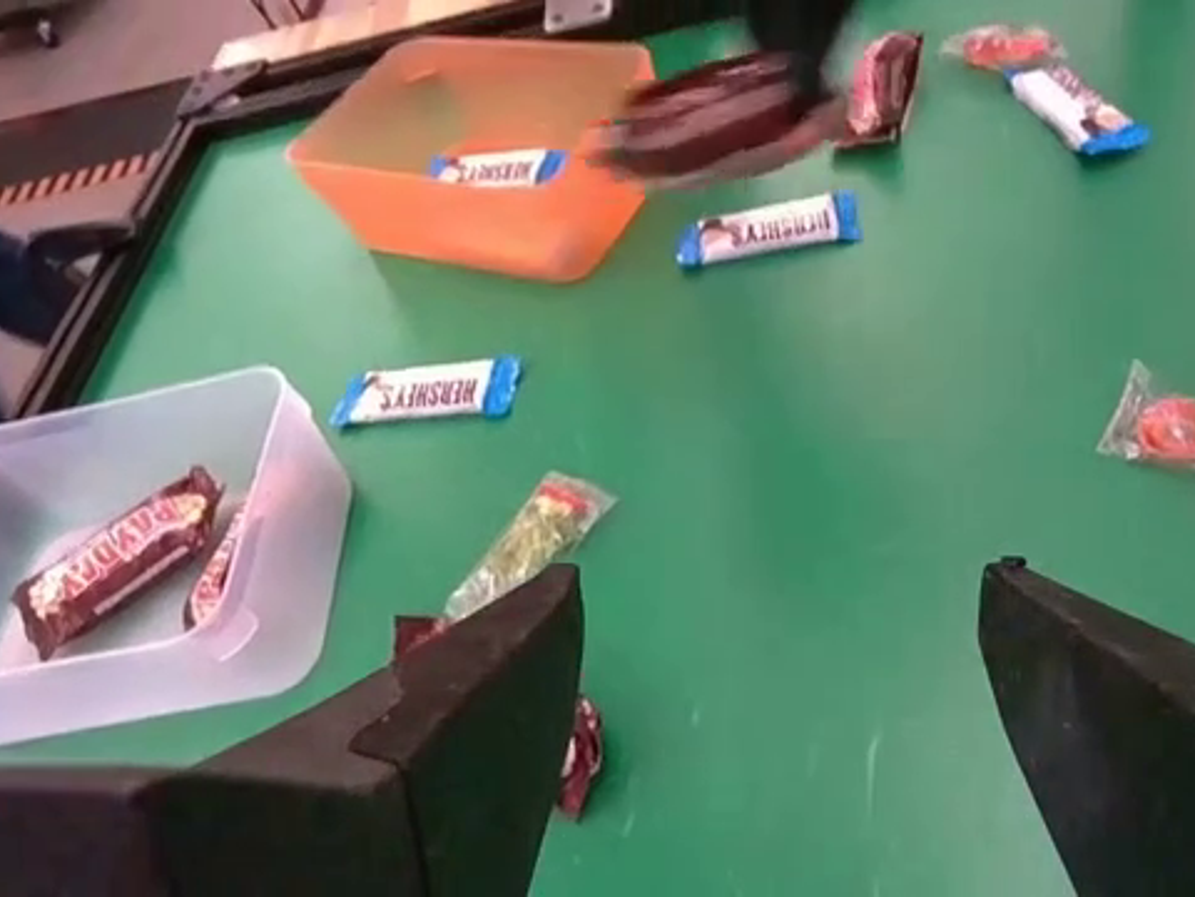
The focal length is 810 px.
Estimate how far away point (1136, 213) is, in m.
0.379
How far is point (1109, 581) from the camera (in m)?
0.281
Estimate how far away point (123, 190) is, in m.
2.354
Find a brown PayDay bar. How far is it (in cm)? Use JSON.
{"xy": [83, 586], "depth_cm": 34.4}
